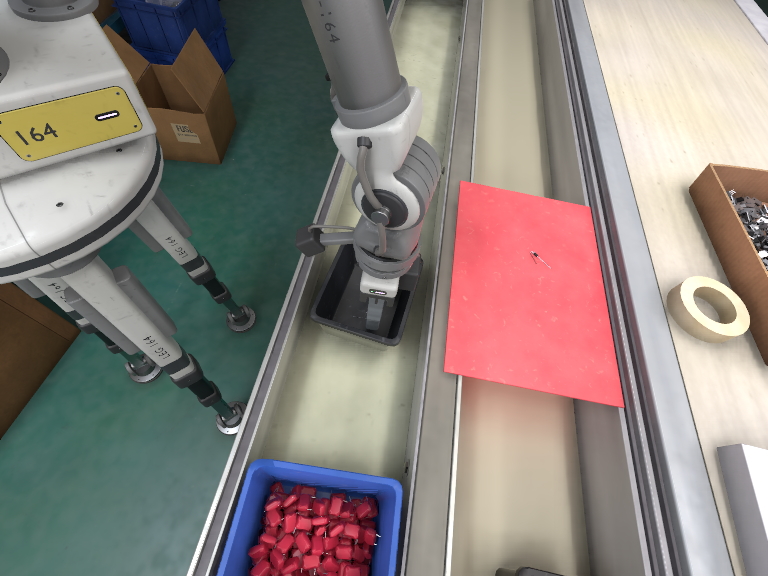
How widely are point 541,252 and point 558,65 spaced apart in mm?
602

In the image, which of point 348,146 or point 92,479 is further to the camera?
point 92,479

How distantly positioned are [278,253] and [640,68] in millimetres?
1207

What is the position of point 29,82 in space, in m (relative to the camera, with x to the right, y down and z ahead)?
(-0.351, -0.204, 0.363)

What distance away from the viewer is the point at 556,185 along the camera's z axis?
2.441 feet

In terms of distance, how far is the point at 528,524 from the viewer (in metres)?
0.447

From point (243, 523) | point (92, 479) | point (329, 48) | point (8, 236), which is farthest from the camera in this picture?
point (92, 479)

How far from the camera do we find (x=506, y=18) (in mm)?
1139

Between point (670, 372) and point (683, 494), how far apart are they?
0.437 feet

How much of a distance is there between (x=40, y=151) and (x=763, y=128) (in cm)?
119.5

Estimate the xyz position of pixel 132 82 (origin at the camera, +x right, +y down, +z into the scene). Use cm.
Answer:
(-27.6, -22.5, 40.2)

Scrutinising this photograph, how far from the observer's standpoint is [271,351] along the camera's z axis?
0.439 m

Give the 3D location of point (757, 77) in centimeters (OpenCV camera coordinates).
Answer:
(86.2, -48.6, 84.5)

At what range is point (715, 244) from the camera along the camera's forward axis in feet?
1.794

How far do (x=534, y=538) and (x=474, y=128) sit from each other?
0.647m

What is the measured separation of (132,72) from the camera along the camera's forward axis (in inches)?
57.84

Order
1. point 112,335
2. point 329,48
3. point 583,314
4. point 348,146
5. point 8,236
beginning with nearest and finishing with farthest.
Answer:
1. point 329,48
2. point 348,146
3. point 8,236
4. point 583,314
5. point 112,335

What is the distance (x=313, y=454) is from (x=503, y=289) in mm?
325

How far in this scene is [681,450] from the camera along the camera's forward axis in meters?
0.391

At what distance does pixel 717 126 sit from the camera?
2.371 ft

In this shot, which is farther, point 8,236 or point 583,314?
point 583,314

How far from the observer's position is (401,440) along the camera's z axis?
0.464m

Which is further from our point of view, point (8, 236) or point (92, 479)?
point (92, 479)
